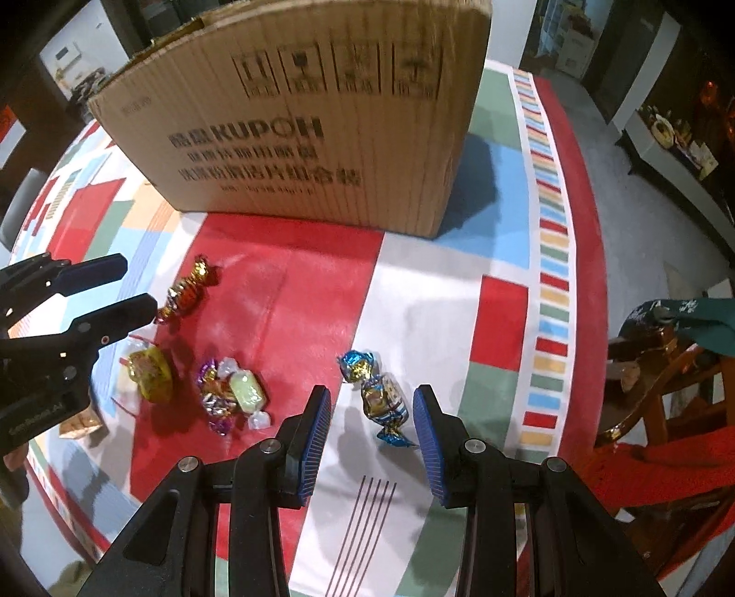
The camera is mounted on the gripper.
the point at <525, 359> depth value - 16 centimeters
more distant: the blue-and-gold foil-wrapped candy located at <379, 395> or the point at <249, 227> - The point at <249, 227>
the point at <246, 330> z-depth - 18 centimeters
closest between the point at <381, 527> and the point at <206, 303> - The point at <381, 527>
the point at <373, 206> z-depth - 16 centimeters
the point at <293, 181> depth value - 15 centimeters
